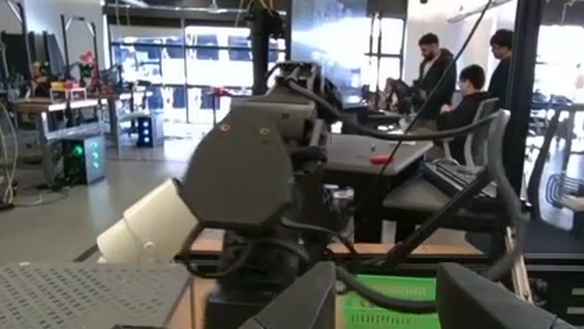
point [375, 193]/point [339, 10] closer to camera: Point [375, 193].
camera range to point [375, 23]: 5.09 metres.
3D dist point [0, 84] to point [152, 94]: 1.54 metres.
